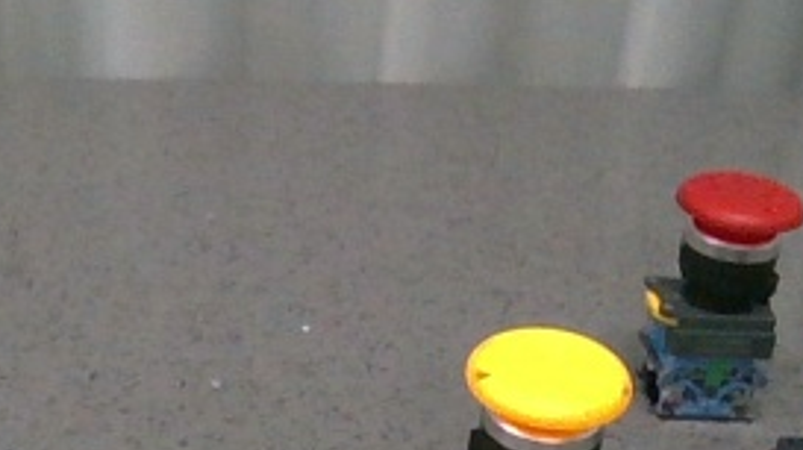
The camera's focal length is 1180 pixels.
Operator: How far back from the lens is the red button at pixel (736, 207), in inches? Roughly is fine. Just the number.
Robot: 14
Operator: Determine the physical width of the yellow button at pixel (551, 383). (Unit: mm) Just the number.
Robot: 38
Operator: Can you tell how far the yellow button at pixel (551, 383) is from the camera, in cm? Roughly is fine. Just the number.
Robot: 27
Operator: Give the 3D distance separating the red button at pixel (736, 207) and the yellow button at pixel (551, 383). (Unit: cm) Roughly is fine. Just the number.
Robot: 12
